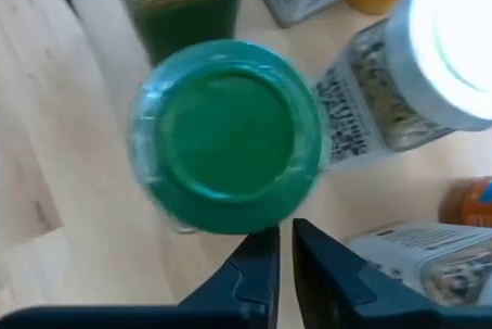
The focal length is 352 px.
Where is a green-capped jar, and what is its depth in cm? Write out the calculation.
Pixel: (224, 138)
Edges: (154, 199), (299, 76)
Size in the image = √((299 − 154)² + (199 − 76)²) = 190 px
Physical size ≈ 4.3 cm
Distance = focal length × physical size / size in the image = 352 × 4.3 / 190 = 8.0 cm
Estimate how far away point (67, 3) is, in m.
0.224
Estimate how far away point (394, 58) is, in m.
0.093
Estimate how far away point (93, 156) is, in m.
0.218
